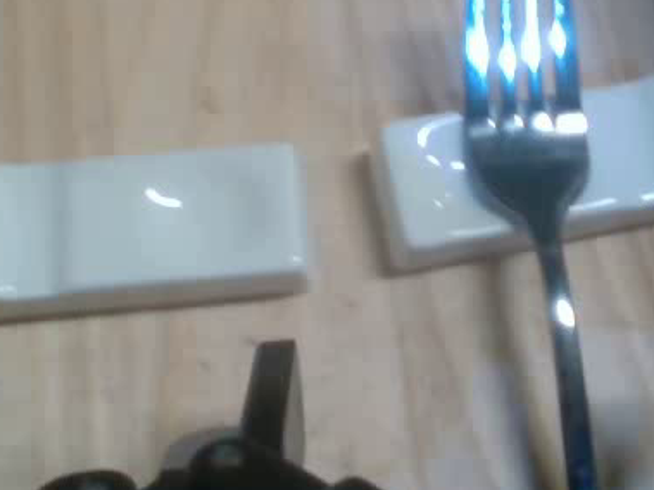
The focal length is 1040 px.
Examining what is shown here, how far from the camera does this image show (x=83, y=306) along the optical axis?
23.1cm

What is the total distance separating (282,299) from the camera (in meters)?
0.242

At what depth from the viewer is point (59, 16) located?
260mm

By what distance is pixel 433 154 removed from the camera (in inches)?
9.28

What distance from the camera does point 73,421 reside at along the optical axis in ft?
0.764

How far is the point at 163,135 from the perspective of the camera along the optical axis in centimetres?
25.3

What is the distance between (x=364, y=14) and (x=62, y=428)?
0.124 metres

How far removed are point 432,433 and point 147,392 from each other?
6.4cm

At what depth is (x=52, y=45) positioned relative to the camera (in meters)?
0.258

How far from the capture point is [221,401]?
235 mm

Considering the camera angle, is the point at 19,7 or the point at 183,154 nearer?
the point at 183,154

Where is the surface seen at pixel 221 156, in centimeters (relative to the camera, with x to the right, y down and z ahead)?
(-2.4, -2.0, 23.4)

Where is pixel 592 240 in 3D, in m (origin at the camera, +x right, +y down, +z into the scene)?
(0.063, -0.001, 0.249)

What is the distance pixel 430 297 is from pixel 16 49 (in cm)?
11.9

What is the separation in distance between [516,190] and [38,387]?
114 millimetres

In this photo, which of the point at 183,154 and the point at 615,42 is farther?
the point at 615,42

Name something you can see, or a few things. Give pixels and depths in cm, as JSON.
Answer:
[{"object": "fork", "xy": [527, 113], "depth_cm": 23.1}]
